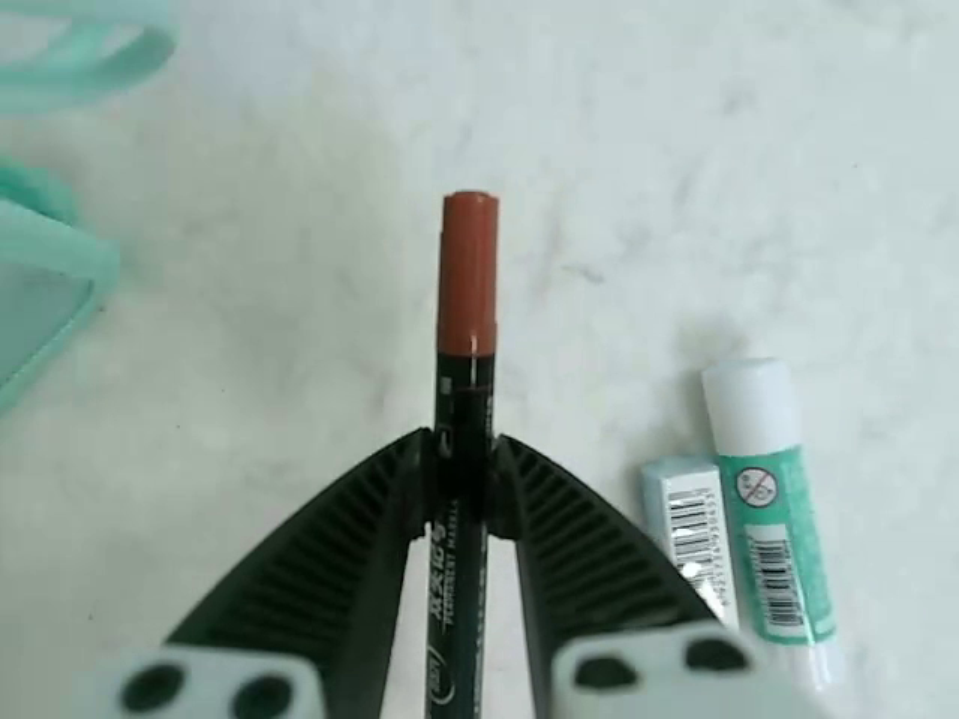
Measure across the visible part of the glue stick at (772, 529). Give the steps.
Physical size ≈ 2.1 cm
Endpoints: (732, 537), (813, 522)
Size in pixels = sqrt((813 - 732)^2 + (537 - 522)^2) = 82 px
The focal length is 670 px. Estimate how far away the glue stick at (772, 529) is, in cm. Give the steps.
Depth = focal length * physical size / size in pixels = 670 * 2.1 / 82 = 17.2 cm
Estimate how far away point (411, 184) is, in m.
0.177
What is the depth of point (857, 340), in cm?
18.6
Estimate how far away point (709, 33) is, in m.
0.178
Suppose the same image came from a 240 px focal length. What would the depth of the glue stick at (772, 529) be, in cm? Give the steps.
Depth = focal length * physical size / size in pixels = 240 * 2.1 / 82 = 6.1 cm
